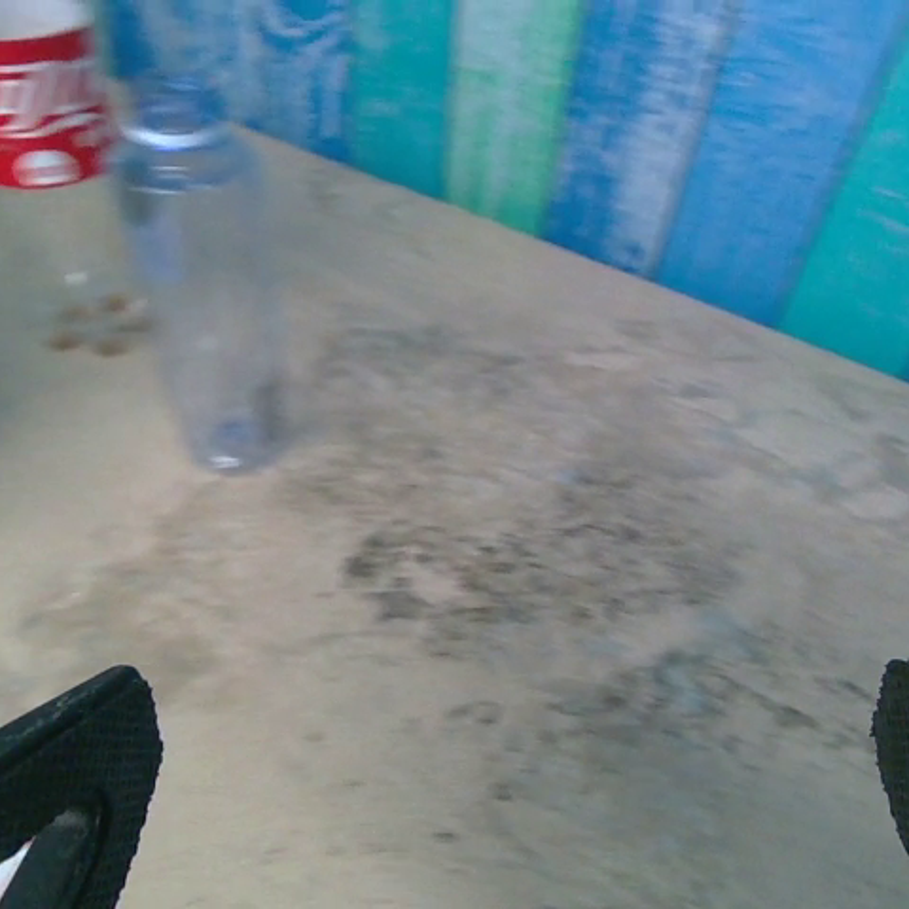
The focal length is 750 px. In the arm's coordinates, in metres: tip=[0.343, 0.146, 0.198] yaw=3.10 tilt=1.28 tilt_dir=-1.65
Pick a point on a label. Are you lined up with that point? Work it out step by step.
Label: pixel (25, 112)
Where the gripper would land if it went straight down: below the image
Gap right in the image ≈ -0.208 m
Gap up in the image ≈ 0.286 m
Image right, in the arm's axes = (cos(yaw), sin(yaw)) = (cos(3.10), sin(3.10)) = (-0.999, 0.042)
Image up, in the arm's axes = (-sin(yaw), cos(yaw)) = (-0.042, -0.999)
Move = gap right · image right + gap up · image up = -0.208 · (-0.999, 0.042) + 0.286 · (-0.042, -0.999) = (0.196, -0.294) m
Goal = tip + move = (0.343, 0.146) + (0.196, -0.294) = (0.539, -0.148) m
Distance to move = √(0.196² + (-0.294)²) = 0.353 m
Lined up (within 0.02 m)? 0.353 ≥ 0.02, so no
